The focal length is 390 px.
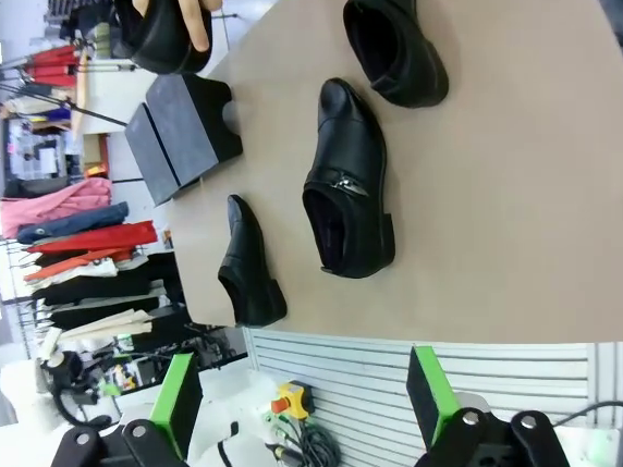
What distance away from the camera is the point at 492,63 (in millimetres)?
371

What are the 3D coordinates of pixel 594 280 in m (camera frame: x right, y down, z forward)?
(0.283, 0.044, 0.323)

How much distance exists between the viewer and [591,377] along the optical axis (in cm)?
43.3

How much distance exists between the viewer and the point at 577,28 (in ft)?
0.945

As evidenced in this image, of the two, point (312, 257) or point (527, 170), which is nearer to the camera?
point (527, 170)

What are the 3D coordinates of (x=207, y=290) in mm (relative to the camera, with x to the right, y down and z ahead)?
(-279, 152, 1032)

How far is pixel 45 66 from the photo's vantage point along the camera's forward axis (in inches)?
139.15

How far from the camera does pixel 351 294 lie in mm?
604

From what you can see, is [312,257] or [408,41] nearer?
[408,41]

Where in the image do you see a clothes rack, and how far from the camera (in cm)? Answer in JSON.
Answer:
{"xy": [81, 240], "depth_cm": 184.4}

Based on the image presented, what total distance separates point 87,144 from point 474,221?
690.9cm

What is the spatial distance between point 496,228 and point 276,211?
417 millimetres

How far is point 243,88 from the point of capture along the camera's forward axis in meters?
0.743

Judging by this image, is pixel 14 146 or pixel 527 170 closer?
pixel 527 170

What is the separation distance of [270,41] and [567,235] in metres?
0.571

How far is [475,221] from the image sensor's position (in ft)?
1.395

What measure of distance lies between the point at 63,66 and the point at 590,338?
16.130 ft

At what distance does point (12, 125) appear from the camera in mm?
4418
